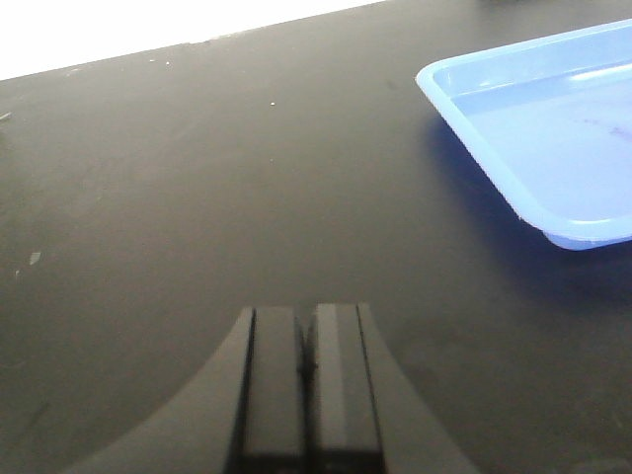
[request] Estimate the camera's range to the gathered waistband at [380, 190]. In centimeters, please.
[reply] I can't tell, because I don't see any gathered waistband.
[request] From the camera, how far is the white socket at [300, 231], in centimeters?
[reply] There isn't a white socket in this view.
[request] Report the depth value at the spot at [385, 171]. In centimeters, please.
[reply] about 38 centimeters
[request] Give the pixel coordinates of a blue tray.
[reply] [552, 128]
